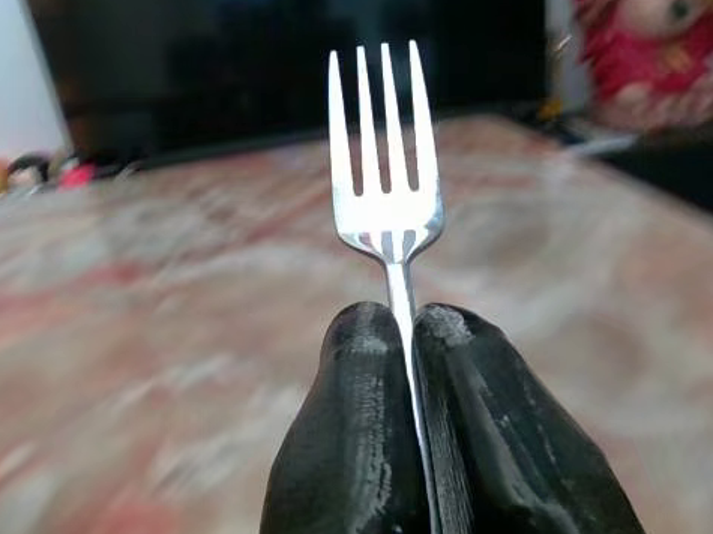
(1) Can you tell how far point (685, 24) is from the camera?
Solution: ~127.0 centimeters
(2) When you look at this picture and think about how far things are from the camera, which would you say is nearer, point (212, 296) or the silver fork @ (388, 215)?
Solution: the silver fork @ (388, 215)
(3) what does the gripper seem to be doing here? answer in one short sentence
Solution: it's holding a fork upright between its two black fingers.
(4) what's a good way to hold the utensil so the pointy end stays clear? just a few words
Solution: grip it by the handle
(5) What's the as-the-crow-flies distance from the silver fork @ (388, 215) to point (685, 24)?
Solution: ~141.0 centimeters
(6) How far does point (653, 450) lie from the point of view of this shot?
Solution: ~22.8 centimeters
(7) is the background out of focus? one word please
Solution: yes
